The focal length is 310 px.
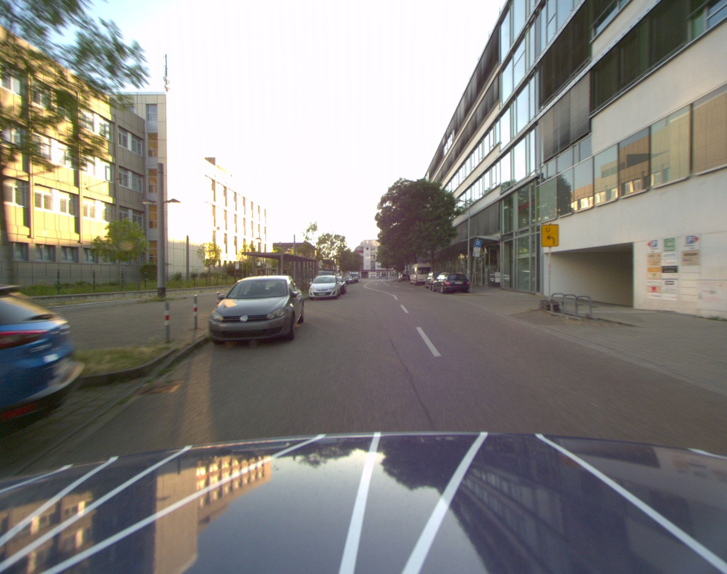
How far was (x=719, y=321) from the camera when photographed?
7586 millimetres

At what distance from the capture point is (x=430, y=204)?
2798 centimetres

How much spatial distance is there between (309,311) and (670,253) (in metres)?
13.0

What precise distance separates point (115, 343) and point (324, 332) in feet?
15.3

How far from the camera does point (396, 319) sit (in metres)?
10.7

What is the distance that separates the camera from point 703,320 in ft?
26.2

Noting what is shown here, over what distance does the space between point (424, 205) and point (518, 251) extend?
10.3 meters

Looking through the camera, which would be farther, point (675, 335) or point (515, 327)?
point (515, 327)

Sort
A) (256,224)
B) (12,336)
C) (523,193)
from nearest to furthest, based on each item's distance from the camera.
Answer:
(12,336) < (523,193) < (256,224)

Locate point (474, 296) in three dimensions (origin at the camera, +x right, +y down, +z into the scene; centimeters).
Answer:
(647, 55, 1797)

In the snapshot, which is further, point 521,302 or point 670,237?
point 521,302

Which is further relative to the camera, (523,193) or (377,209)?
(377,209)

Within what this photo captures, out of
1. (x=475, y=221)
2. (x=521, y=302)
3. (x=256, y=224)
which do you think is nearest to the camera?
(x=521, y=302)

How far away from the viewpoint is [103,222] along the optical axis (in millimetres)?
35543

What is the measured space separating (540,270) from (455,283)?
16.6 feet

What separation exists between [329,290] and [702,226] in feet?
51.1

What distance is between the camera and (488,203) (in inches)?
1007

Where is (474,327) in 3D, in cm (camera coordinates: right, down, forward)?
(314, 112, 877)

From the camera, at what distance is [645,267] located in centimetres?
1044

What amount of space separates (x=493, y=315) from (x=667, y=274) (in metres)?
5.46

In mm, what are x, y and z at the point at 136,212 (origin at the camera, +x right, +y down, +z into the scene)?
(-28786, -9563, 41201)

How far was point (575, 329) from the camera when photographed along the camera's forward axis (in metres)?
7.89

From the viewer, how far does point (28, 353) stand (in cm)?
287
